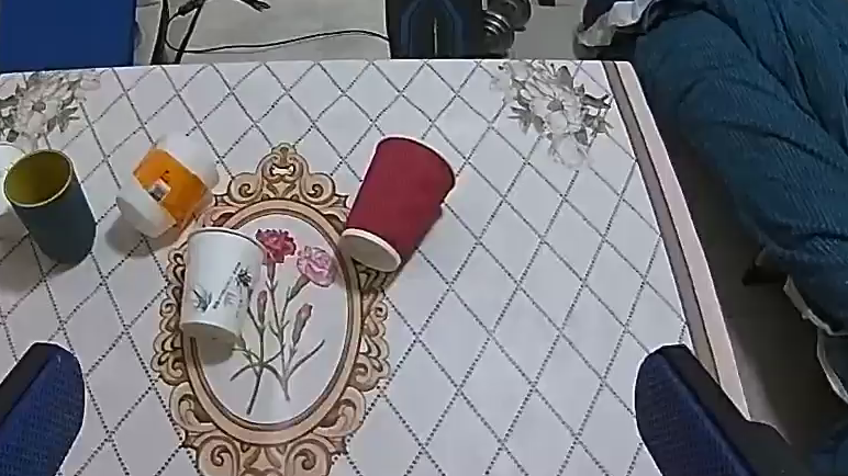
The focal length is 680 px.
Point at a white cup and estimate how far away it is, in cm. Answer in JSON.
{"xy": [226, 261], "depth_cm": 58.6}
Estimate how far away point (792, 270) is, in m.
1.139
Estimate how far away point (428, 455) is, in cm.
53.0
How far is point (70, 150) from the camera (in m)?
0.750
